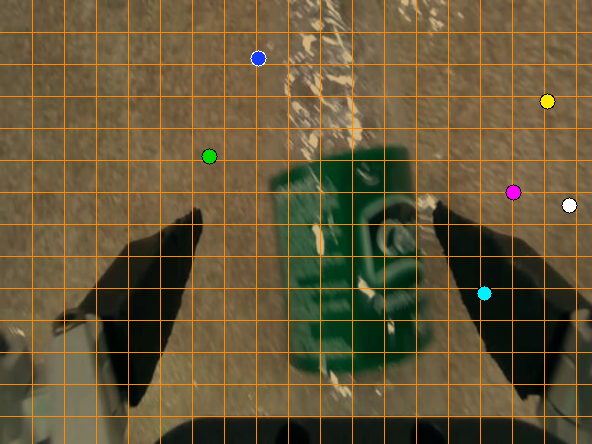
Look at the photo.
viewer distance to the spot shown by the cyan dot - 9.8 centimetres
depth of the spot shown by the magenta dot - 16.3 centimetres
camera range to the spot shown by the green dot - 17.1 centimetres
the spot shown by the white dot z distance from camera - 16.2 centimetres
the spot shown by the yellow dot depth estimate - 16.2 centimetres
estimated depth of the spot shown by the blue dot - 16.8 centimetres
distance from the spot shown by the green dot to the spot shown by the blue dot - 5.0 centimetres
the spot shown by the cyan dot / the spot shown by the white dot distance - 11.1 centimetres
